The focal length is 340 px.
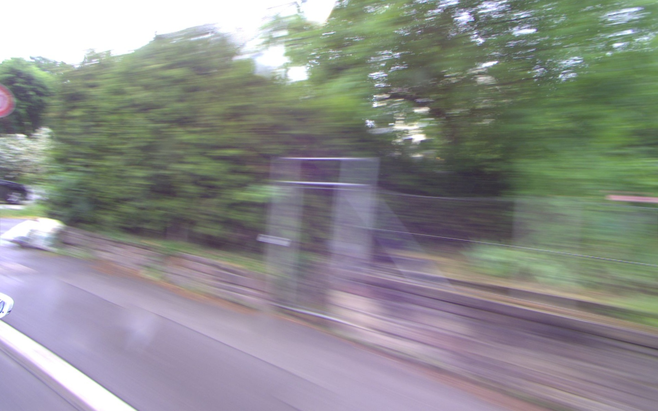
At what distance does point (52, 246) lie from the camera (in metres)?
7.05

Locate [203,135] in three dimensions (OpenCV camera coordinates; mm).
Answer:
(-1987, -1185, 5276)

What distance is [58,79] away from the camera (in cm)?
711

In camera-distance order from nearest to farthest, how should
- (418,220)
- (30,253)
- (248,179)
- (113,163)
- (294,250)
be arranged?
(248,179)
(294,250)
(113,163)
(30,253)
(418,220)

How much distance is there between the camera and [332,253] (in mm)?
6794

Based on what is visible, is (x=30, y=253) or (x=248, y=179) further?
(x=30, y=253)

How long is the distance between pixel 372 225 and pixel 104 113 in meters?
5.67

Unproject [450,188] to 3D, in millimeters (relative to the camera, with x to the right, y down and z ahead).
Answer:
(3382, -704, 9566)

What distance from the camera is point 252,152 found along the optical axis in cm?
535

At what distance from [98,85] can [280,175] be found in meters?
4.77

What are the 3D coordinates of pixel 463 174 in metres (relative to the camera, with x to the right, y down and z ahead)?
(3.58, -1.04, 9.10)

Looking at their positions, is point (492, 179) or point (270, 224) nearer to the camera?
point (270, 224)

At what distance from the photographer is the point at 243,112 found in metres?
5.17

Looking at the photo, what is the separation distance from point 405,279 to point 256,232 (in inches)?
95.3

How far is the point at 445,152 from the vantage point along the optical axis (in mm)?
9404

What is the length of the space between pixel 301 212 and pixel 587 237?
448cm

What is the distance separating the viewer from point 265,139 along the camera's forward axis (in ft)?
18.0

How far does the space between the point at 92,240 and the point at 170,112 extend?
3.16m

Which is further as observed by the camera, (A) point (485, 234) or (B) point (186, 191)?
(A) point (485, 234)

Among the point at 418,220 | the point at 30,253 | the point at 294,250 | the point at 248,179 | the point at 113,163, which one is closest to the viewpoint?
the point at 248,179

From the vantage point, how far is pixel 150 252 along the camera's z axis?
5998 millimetres

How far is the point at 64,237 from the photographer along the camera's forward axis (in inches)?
281

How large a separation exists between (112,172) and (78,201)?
1.20 meters
